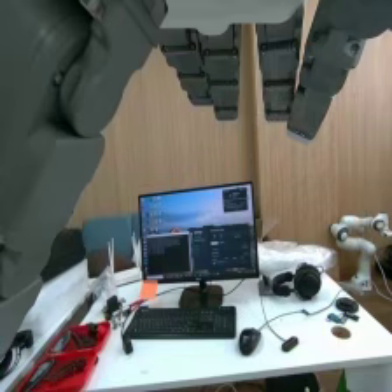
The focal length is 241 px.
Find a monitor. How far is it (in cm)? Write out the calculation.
Position in the image: (198, 238)
Edges: (140, 236), (254, 230)
Apparent span = sqrt((254 - 140)^2 + (236 - 230)^2) = 114 px
Actual span ≈ 52.8 cm
Distance from the camera = focal length * actual span / apparent span = 241 * 52.8 / 114 = 111.6 cm
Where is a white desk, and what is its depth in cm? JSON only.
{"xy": [184, 361], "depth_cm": 80.0}
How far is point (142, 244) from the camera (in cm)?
114.2
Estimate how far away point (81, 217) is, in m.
2.890
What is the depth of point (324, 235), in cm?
256.1
